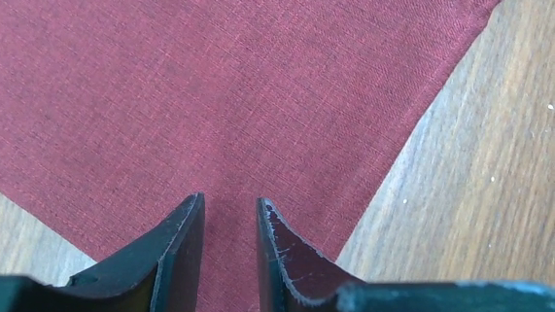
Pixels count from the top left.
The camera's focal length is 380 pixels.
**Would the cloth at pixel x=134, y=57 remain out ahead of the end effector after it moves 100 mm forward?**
No.

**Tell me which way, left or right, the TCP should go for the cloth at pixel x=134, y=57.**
Left.

